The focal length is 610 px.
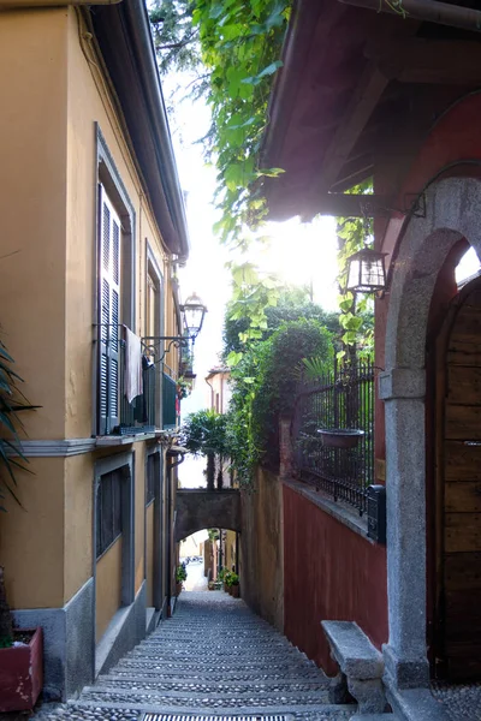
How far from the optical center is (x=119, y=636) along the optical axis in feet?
18.9

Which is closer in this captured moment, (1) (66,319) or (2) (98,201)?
(1) (66,319)

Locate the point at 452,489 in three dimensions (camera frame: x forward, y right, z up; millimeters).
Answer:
(4422, 1537, -936)

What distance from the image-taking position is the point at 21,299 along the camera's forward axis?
3994mm

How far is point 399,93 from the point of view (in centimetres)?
396

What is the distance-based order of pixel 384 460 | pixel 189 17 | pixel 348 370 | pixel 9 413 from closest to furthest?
pixel 9 413 < pixel 384 460 < pixel 348 370 < pixel 189 17

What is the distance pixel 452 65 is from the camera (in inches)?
115

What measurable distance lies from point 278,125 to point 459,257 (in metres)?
1.52

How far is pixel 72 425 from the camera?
13.7ft

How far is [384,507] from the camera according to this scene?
14.8 ft

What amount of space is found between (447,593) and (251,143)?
3.66m

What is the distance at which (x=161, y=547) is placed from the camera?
1067 cm

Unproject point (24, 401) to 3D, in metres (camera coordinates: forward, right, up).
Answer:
(3.95, -1.40, -0.27)

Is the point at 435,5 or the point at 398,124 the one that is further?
the point at 398,124

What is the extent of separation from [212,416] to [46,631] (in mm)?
13372

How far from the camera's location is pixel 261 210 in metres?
4.99

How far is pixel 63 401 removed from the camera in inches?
157

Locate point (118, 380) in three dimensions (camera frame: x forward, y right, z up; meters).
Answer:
(5.53, -1.11, -0.18)

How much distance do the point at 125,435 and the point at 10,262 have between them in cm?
204

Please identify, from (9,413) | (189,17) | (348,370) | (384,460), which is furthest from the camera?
(189,17)

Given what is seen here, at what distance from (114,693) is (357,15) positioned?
14.7ft

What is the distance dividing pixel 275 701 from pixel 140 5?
17.4 feet

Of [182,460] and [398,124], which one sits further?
[182,460]
